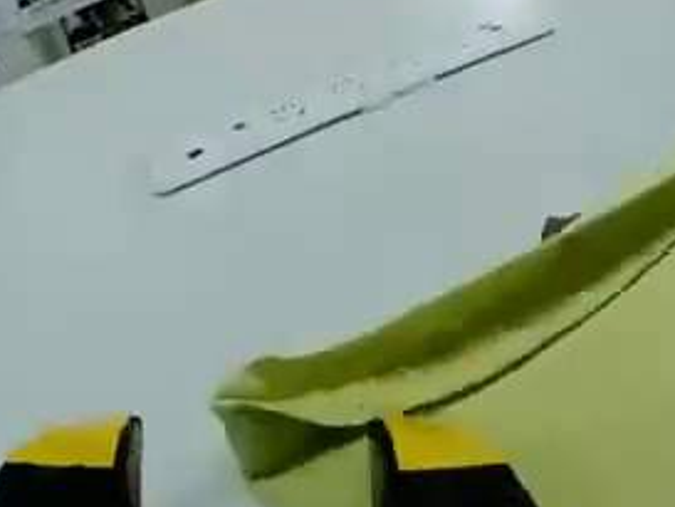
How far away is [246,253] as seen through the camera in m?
0.216

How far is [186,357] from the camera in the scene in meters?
0.178

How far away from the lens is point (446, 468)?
0.093m

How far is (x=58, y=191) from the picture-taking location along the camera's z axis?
0.311m

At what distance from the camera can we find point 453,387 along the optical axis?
5.66 inches

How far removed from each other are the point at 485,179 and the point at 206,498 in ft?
0.537

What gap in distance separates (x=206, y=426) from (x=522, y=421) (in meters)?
0.094

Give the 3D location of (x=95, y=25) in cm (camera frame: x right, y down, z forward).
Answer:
(-213.3, -204.0, 400.5)

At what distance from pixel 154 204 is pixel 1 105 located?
499 mm

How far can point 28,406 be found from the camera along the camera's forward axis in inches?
6.77

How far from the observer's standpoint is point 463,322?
0.156 metres

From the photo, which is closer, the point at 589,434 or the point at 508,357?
the point at 589,434

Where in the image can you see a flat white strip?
(349, 97)

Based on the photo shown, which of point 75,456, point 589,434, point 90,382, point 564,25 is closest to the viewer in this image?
point 75,456

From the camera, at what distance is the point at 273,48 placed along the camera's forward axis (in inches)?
16.80

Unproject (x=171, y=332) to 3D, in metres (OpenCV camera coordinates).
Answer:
(-0.062, 0.031, 0.189)

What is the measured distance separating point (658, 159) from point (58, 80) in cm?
66.0

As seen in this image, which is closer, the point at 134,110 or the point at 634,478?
the point at 634,478
